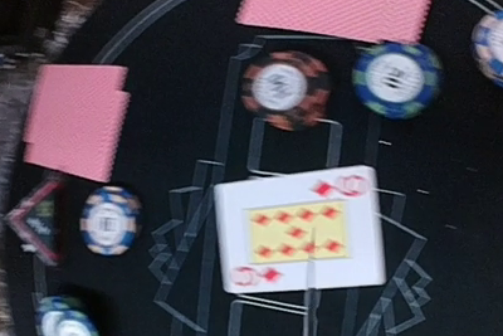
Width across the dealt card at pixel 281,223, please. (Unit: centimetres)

Approximately 6.2 cm.

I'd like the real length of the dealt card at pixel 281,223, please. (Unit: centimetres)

Approximately 9.2 cm.

